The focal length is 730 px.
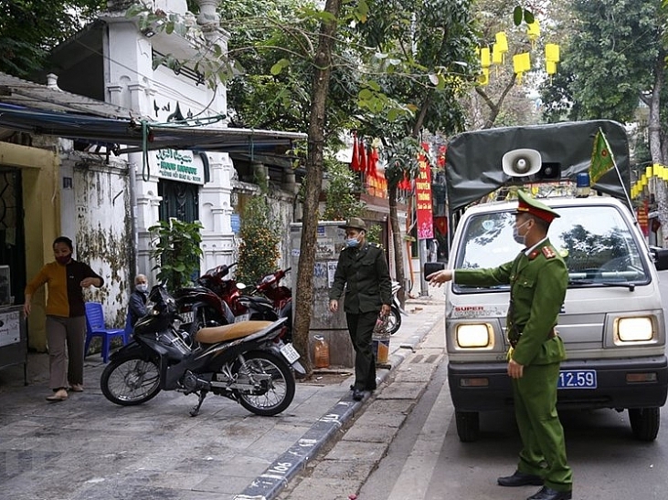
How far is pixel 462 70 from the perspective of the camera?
14756mm

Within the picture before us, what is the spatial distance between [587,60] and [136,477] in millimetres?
28834

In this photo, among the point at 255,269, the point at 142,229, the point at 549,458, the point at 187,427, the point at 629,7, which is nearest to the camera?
the point at 549,458

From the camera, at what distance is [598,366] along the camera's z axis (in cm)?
511

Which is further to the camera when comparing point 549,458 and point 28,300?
point 28,300

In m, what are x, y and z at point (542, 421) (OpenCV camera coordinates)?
(1.26, 1.04, 4.35)

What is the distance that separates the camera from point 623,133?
7226 millimetres

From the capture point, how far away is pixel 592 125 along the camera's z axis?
24.3ft

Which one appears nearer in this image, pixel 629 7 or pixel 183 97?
pixel 183 97

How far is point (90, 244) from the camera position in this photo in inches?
397

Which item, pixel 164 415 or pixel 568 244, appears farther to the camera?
pixel 164 415

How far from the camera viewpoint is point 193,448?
587 cm

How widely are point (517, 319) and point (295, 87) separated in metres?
5.65

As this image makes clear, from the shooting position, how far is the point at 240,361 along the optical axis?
6800 mm

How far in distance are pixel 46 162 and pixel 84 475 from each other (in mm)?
5470

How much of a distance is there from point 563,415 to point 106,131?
5.37 metres

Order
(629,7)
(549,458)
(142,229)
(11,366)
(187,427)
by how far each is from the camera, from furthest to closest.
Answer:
(629,7) > (142,229) > (11,366) > (187,427) > (549,458)

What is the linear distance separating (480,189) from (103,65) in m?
6.55

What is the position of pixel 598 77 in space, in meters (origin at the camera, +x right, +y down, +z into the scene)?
(10.86, -7.12, 29.61)

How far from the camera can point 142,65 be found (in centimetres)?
1093

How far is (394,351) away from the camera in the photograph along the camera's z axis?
1130cm

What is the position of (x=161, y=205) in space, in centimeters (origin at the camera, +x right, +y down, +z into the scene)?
(-286, -73, 1208)

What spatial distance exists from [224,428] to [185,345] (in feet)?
3.60
